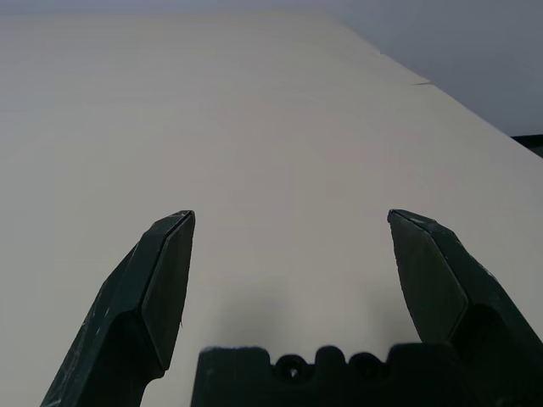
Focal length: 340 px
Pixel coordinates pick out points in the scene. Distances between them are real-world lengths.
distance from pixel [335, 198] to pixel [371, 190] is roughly 3.1 centimetres
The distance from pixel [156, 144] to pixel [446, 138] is 27.5 centimetres.
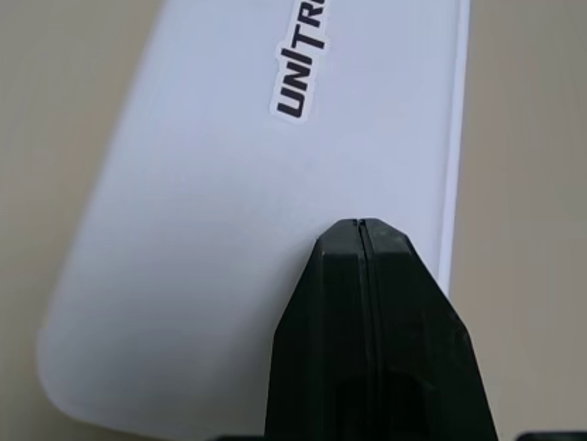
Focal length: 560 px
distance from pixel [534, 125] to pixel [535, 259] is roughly 4.9 centimetres
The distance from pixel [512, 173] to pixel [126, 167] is 12.1 centimetres.
